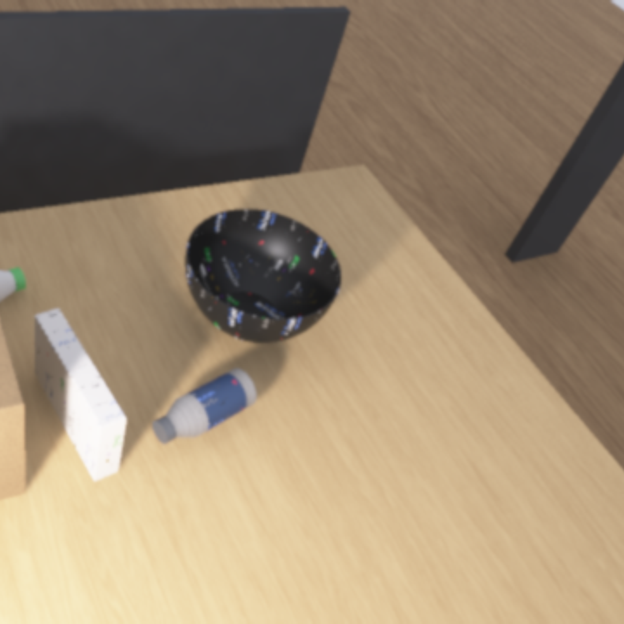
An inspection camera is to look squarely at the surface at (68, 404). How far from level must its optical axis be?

0 degrees

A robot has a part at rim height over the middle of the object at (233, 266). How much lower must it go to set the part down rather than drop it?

4.1 inches

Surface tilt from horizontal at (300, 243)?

78 degrees

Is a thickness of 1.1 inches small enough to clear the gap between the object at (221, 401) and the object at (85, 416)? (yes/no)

Yes

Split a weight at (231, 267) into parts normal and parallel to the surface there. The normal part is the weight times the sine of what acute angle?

42 degrees

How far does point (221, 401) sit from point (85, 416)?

6.6 inches

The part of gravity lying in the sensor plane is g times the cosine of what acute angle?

44 degrees

